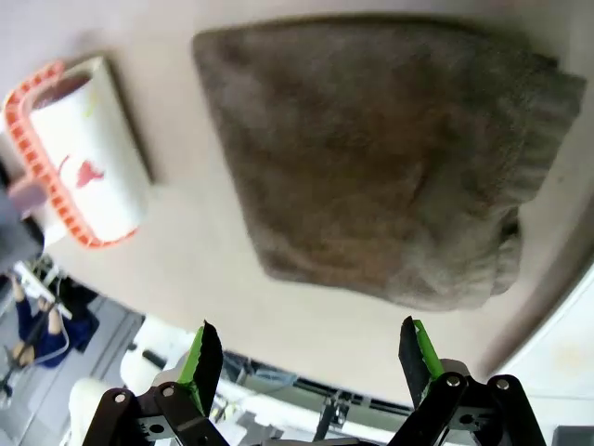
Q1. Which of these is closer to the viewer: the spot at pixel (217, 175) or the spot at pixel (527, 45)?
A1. The spot at pixel (527, 45).

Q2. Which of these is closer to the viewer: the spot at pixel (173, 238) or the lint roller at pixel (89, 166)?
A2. The lint roller at pixel (89, 166).

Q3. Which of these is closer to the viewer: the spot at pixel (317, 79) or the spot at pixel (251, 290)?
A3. The spot at pixel (317, 79).

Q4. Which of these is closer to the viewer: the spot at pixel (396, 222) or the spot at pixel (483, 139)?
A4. The spot at pixel (483, 139).

